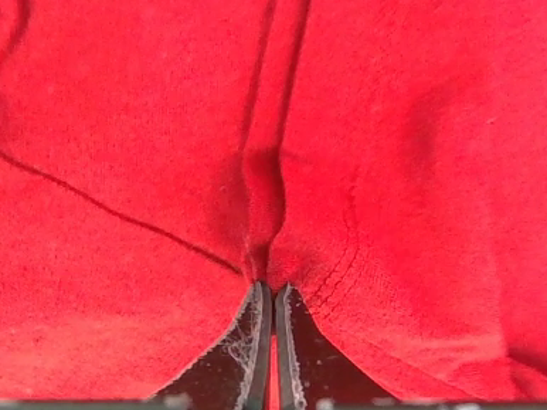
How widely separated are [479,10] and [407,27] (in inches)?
0.75

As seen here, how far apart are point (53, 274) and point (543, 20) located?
0.480 ft

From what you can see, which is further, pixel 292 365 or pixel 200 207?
pixel 200 207

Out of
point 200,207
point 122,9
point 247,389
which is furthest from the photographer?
point 200,207

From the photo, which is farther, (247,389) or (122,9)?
(122,9)

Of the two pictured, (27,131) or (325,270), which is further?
(325,270)

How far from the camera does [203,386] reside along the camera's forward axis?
8.2 centimetres

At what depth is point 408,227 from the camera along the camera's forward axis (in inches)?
6.14

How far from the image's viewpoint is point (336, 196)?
0.15 m

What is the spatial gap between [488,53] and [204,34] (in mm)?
72

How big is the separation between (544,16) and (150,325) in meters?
0.14

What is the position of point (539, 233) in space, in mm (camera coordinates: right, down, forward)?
(82, 9, 170)

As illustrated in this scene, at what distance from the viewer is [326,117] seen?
0.465 ft

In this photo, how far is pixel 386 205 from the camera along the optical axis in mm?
154

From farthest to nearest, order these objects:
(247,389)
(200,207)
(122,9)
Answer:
(200,207) → (122,9) → (247,389)

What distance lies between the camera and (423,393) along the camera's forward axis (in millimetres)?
184

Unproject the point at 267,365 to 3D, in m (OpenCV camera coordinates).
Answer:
(-0.001, 0.027, 0.094)

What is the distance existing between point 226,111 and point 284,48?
0.068 ft

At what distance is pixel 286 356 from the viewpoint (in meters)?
0.10

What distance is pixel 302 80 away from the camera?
13.7 cm

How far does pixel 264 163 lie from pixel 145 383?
78 millimetres

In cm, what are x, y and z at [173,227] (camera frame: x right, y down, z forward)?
(-2.7, 0.6, 15.0)

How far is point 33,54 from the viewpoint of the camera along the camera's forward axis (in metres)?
0.13
